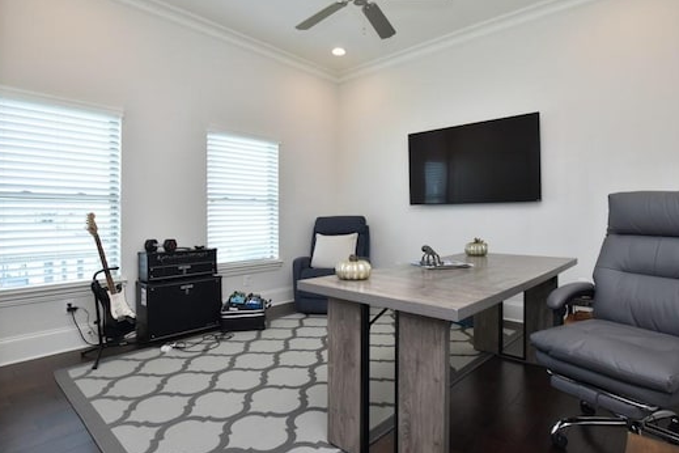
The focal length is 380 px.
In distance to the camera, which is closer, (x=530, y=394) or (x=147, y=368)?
(x=530, y=394)

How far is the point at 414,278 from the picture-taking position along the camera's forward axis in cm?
194

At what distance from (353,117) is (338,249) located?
1940 millimetres

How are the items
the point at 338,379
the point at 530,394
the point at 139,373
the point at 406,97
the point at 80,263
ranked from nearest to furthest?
1. the point at 338,379
2. the point at 530,394
3. the point at 139,373
4. the point at 80,263
5. the point at 406,97

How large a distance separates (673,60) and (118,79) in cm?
459

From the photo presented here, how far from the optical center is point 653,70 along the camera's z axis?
2.90 meters

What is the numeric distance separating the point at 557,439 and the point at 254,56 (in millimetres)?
4418

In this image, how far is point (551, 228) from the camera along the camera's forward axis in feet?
11.5

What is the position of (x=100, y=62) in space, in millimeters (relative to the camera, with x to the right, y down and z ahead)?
(-2029, -1403, 3306)

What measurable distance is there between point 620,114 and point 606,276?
1817 millimetres

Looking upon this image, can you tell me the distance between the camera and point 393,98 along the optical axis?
4699 mm

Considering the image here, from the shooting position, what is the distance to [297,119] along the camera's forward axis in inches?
192

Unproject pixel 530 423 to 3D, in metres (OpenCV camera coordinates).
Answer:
(1.00, 1.02, 1.98)

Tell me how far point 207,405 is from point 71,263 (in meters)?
1.86

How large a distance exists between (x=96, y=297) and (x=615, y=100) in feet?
14.7

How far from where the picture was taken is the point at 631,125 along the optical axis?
3025 mm

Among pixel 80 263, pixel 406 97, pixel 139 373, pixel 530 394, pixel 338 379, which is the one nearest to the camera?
pixel 338 379

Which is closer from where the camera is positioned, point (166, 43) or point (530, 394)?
point (530, 394)

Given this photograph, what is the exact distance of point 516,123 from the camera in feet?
11.9

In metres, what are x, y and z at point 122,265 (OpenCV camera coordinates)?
(-1.88, 0.33, 3.45)

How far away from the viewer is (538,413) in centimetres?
208

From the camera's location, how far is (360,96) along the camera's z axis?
5.07 meters

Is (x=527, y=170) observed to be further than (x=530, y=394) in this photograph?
Yes
